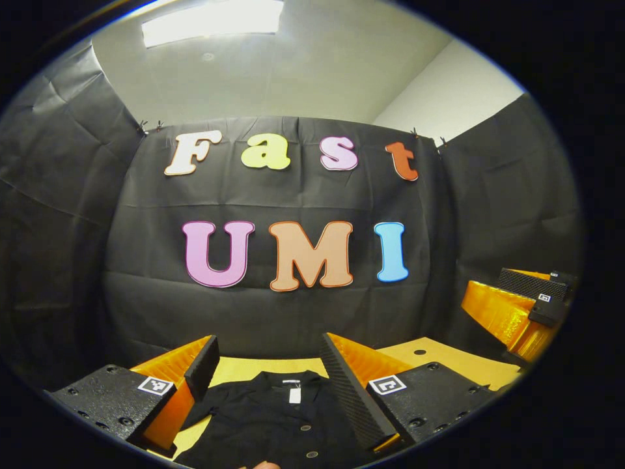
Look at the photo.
So how far away from us is pixel (282, 381) in this picture? -> 467 millimeters
how far away is pixel (243, 191) from the camera in this shot -> 808 millimeters
Is it pixel (403, 270) or pixel (380, 141) that's closer to the camera? -> Pixel (403, 270)
How far does the camera sit from pixel (180, 341)? -> 600 millimeters
What depth would a depth sensor at the camera report for pixel (157, 195)? -> 733 millimeters
Range to pixel (129, 139)? -> 659 millimeters
